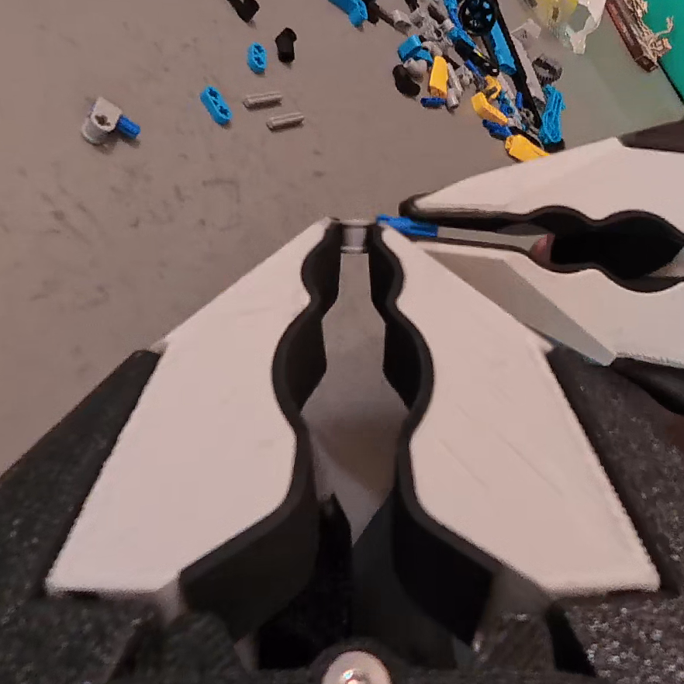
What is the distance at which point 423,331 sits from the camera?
0.324 ft

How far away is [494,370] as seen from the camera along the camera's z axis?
0.299ft

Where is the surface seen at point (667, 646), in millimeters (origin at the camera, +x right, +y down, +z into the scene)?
(31, 28, 60)

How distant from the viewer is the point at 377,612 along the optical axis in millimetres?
188

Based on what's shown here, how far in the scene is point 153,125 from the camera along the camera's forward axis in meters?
0.218

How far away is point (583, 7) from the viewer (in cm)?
70.9

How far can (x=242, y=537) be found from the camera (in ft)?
0.230

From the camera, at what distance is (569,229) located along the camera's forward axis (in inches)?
6.58

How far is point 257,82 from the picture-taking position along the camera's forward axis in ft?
0.880

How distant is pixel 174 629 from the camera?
0.063m
